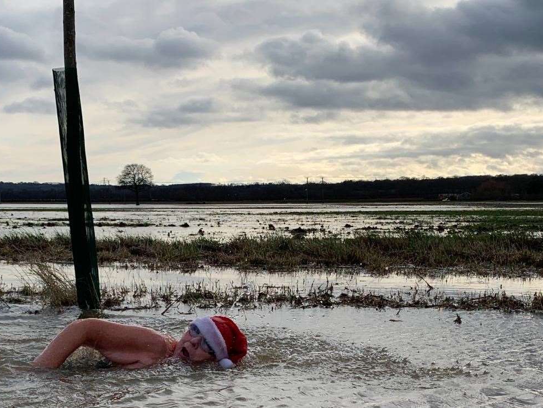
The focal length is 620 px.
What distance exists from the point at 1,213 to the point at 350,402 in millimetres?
72062

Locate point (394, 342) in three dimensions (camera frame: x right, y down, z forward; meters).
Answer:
(1.52, 1.71, 7.68)

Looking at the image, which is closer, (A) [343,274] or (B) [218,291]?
(B) [218,291]

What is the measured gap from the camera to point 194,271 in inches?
610

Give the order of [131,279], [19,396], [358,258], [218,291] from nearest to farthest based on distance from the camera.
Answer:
[19,396]
[218,291]
[131,279]
[358,258]

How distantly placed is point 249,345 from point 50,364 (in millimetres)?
2247

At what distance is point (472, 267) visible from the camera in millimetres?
15631

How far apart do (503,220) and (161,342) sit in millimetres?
37918

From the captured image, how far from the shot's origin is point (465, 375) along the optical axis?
6.20m

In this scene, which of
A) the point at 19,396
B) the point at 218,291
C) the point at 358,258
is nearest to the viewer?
the point at 19,396

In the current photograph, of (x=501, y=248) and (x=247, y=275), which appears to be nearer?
(x=247, y=275)

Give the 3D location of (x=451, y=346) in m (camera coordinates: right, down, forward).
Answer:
(2.14, 1.70, 7.38)

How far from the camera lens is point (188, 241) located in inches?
920

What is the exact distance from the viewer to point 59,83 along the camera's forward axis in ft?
32.6

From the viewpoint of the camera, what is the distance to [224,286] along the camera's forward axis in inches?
497

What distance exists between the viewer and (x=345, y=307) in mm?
10110

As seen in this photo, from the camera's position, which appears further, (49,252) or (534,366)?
(49,252)

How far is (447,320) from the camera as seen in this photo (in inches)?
353

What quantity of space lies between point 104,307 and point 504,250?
11.5 meters

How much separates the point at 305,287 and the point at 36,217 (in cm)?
4950

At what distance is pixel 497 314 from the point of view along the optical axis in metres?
9.35

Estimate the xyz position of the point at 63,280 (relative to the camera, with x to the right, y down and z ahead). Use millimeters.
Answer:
(-3602, 1327, 10851)

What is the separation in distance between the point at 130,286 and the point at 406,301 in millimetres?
5634
